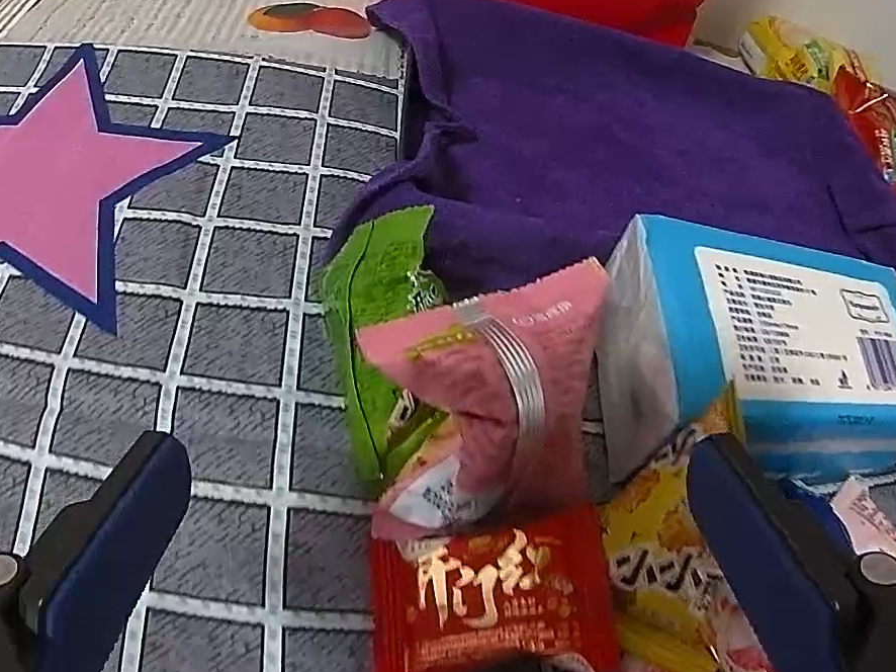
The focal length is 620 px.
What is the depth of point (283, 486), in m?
0.19
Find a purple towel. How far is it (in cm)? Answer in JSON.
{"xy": [549, 128], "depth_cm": 35.1}
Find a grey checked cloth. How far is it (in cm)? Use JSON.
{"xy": [246, 658], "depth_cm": 14.9}
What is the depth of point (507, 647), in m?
0.15
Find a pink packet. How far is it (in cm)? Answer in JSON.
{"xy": [481, 467], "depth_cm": 16.6}
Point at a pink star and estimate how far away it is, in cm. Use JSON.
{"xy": [32, 183], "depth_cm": 24.6}
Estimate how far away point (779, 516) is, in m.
0.08
